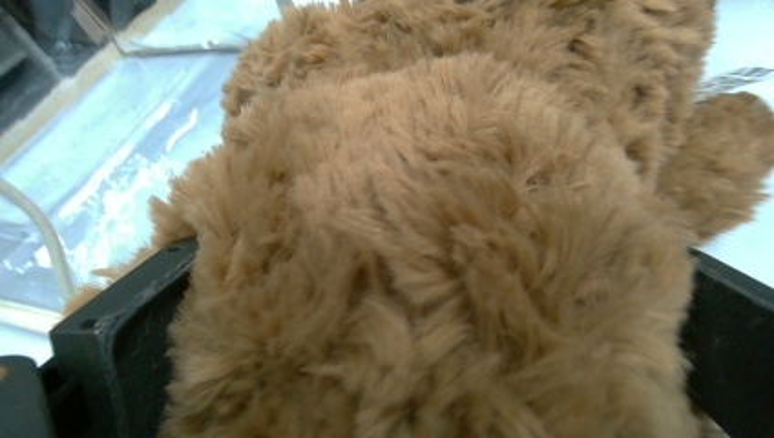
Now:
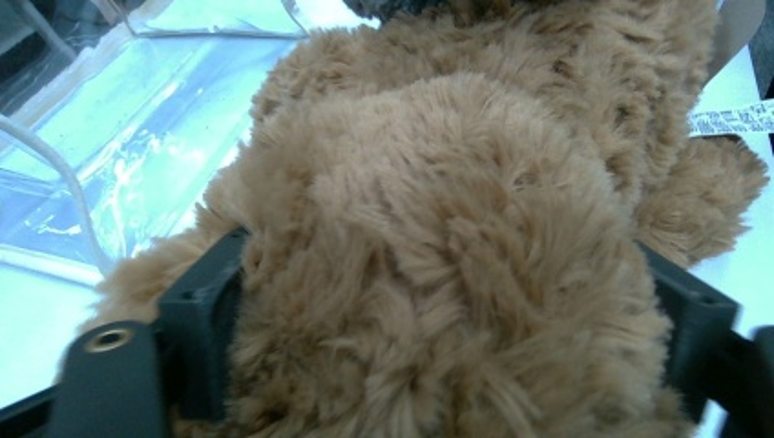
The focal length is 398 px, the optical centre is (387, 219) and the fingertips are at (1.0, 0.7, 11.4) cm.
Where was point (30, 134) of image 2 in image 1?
[5, 168]
